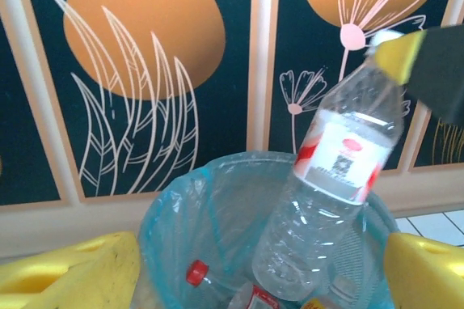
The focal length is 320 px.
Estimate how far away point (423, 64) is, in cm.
18.5
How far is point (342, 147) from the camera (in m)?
0.223
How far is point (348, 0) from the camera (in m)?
0.520
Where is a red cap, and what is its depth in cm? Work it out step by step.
Position in the image: (196, 273)
Edge pixels: (190, 282), (203, 262)
Size in pixels = √((203 − 190)² + (282 − 262)²) = 24 px
Physical size ≈ 2.9 cm
Distance = focal length × physical size ÷ size in pixels = 320 × 2.9 ÷ 24 = 38.7 cm
